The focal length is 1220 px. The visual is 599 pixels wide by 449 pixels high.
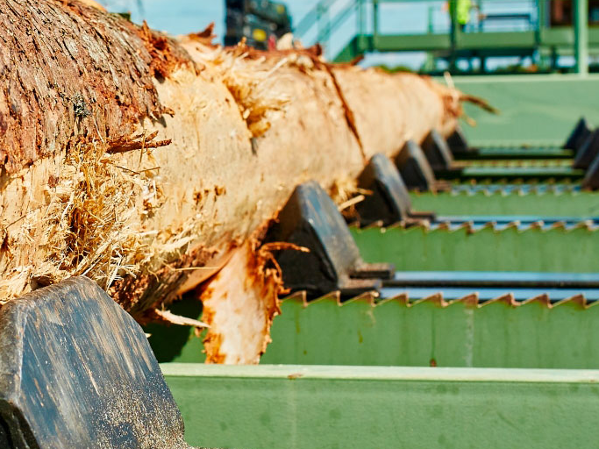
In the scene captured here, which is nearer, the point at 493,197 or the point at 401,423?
the point at 401,423

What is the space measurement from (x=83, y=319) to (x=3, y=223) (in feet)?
0.75

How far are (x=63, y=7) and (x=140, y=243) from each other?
581mm

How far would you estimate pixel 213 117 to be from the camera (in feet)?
11.3

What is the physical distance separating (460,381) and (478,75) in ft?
39.9

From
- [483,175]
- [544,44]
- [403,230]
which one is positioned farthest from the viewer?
[544,44]

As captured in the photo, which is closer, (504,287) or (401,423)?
(401,423)

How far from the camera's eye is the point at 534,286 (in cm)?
436

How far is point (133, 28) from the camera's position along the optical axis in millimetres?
3306

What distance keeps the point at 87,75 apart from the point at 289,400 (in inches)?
31.5

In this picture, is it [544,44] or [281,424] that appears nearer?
[281,424]

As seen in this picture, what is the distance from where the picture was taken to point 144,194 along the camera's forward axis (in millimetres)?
2657

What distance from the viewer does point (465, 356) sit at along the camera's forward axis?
3.86 m

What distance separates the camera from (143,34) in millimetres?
3253

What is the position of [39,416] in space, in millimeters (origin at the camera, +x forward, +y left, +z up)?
(1708, 366, -274)

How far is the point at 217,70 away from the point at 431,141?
663cm

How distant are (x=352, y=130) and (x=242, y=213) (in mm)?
2340

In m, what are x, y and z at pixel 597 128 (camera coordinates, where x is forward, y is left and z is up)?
(10.80, -2.45, 0.81)

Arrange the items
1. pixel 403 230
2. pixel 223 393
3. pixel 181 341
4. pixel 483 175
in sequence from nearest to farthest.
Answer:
pixel 223 393 → pixel 181 341 → pixel 403 230 → pixel 483 175

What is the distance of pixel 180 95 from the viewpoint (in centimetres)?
316

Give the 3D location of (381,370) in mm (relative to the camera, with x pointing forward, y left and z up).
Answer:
(2673, -169, -309)

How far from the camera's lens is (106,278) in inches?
97.2

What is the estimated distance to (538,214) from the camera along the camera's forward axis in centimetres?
684
